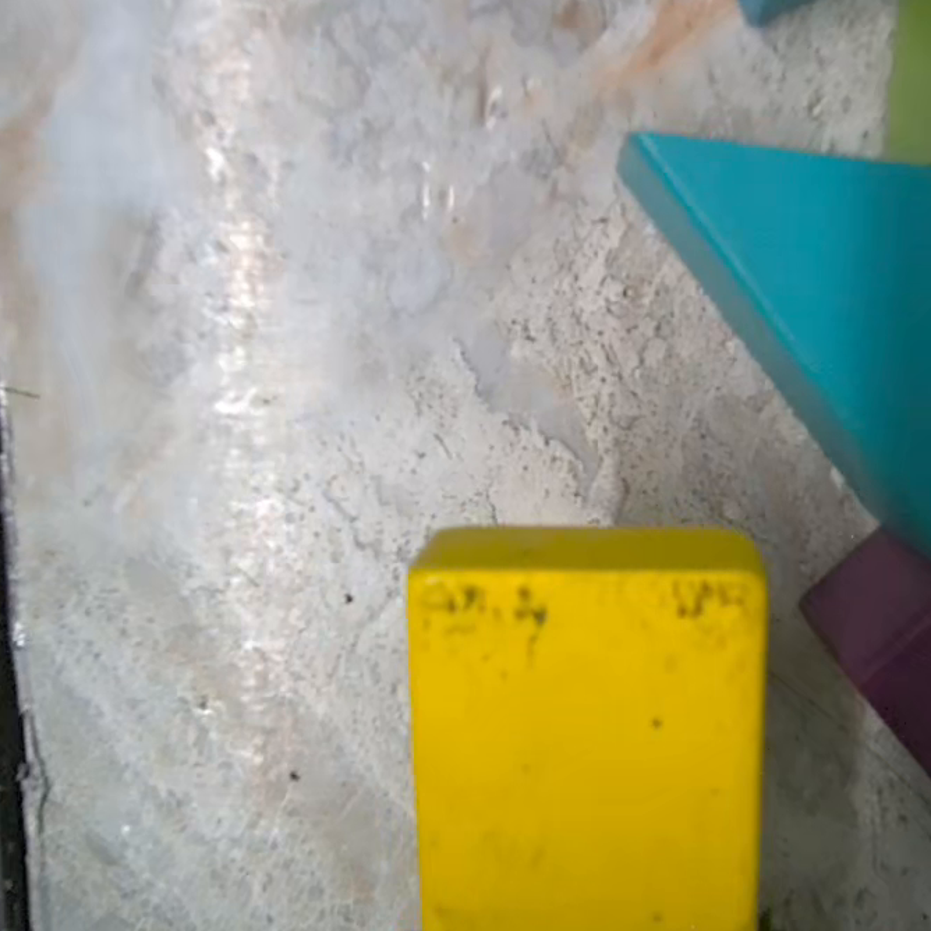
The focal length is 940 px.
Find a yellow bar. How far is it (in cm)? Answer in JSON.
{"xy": [586, 645], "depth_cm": 8.1}
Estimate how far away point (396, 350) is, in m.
0.134
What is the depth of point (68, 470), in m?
0.136
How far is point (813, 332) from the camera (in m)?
0.110
